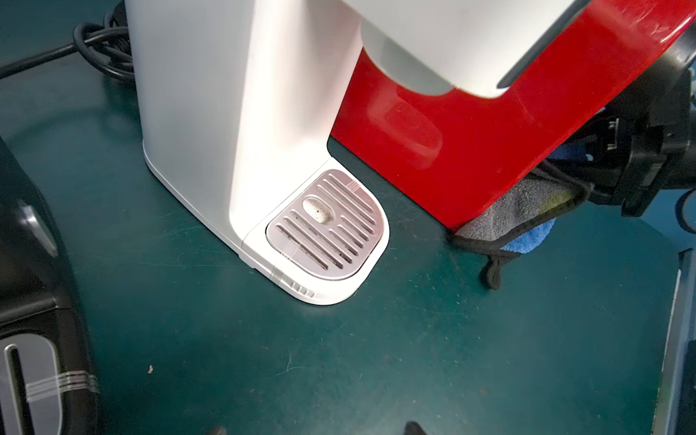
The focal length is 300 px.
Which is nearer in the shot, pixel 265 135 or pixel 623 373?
pixel 265 135

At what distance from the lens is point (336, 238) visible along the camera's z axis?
22.0 centimetres

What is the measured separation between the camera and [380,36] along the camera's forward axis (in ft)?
0.41

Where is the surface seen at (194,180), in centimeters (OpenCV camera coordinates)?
(-9.8, -2.1, 18.4)

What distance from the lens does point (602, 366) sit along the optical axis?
0.29 meters

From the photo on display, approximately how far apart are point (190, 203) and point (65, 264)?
3.00 inches

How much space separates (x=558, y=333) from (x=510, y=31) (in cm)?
28.1

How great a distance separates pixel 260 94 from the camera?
13.8 centimetres

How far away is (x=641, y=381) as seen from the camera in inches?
12.02

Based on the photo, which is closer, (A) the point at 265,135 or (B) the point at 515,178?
(A) the point at 265,135

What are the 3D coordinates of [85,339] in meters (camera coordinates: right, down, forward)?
(-0.137, 0.059, 0.139)

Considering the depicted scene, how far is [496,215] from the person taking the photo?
0.932 ft

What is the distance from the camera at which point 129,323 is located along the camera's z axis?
15.6 centimetres

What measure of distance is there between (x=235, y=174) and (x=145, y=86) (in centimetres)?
6.9

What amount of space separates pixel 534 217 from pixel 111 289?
0.33 m

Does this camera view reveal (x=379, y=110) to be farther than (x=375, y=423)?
Yes

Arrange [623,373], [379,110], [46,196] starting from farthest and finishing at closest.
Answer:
[623,373] → [379,110] → [46,196]

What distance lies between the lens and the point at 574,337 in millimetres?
298

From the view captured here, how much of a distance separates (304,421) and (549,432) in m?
0.19

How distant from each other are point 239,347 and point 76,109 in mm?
204

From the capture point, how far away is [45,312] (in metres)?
0.13

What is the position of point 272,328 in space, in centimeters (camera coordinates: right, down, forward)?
(-4.9, 6.8, 18.8)

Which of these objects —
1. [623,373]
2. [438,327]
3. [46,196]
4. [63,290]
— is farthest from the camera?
[623,373]
